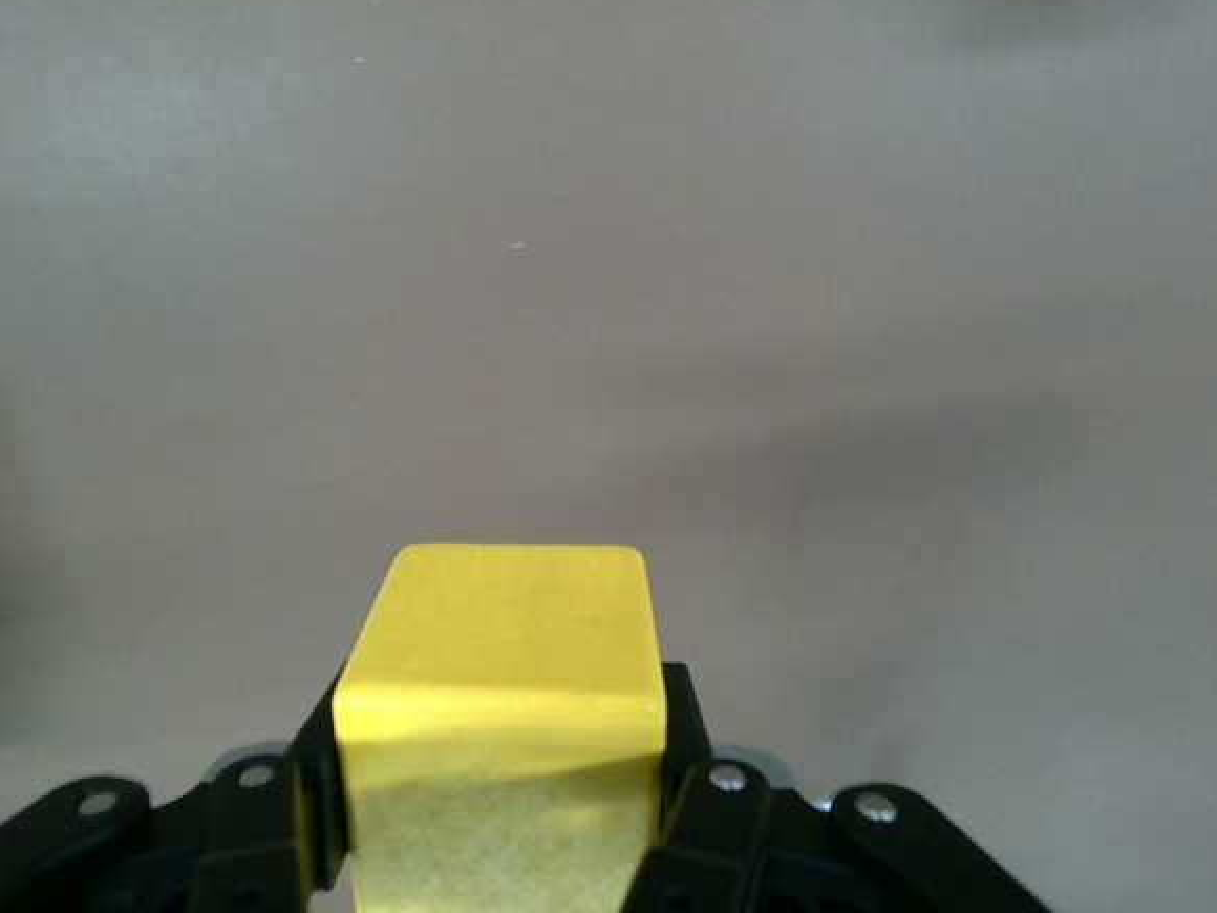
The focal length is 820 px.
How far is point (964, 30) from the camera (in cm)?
51.3
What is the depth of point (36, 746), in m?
0.58
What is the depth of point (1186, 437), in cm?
60.0
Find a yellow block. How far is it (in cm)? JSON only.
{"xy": [500, 702], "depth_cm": 11.8}
